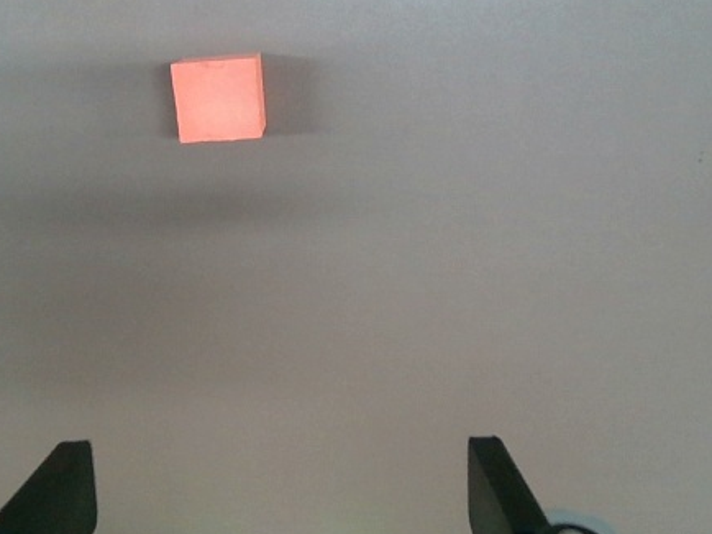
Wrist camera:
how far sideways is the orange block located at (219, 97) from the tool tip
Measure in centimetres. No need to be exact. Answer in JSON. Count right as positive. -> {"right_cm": -6}
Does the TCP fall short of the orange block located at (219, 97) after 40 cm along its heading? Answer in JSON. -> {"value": false}
